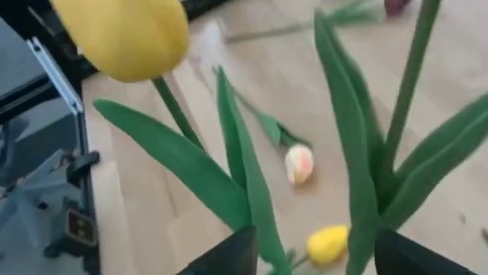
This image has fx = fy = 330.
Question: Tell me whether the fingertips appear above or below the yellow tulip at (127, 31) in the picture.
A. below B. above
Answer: A

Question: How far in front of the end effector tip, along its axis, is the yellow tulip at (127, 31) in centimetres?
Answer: 1.3cm

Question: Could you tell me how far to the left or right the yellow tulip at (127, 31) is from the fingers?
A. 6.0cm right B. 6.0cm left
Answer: B

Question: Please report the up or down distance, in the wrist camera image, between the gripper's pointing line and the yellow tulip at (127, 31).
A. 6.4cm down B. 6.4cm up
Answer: B

